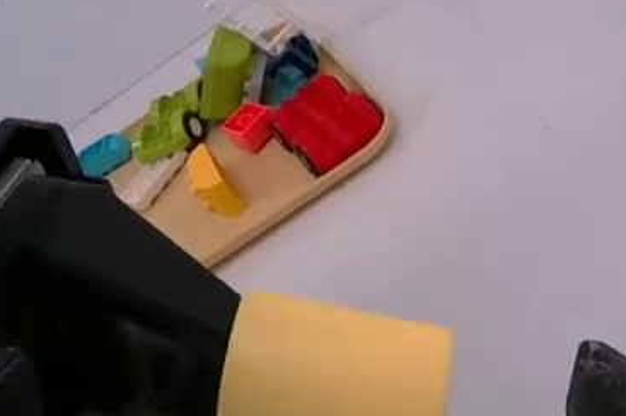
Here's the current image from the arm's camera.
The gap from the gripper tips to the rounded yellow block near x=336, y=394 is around 0.006 m.
